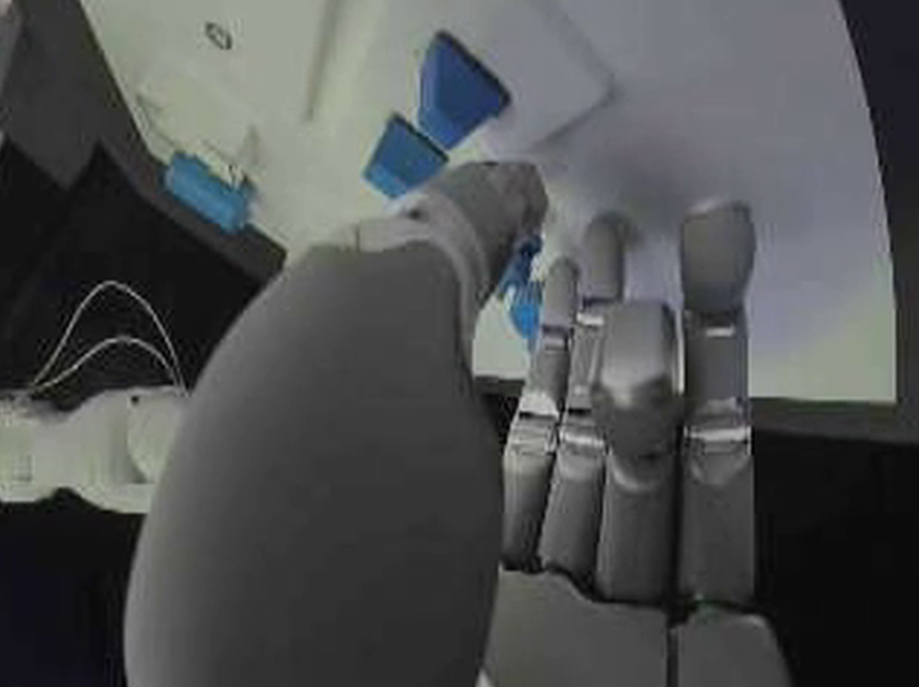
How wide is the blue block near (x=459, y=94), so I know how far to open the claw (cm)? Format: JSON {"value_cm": 2}
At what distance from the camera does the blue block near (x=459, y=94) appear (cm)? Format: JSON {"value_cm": 9}
